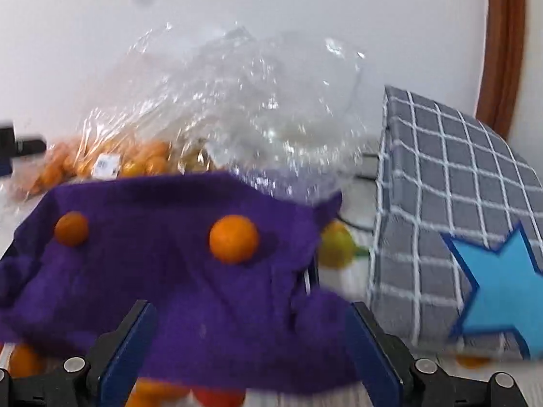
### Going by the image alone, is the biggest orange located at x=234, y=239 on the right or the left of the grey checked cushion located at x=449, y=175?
left

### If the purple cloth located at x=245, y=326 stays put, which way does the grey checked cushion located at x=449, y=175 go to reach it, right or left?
left

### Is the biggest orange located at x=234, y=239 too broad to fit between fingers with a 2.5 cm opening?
yes

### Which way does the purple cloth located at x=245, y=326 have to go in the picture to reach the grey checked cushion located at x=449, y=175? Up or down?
up

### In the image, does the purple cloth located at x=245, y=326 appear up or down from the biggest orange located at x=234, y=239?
down

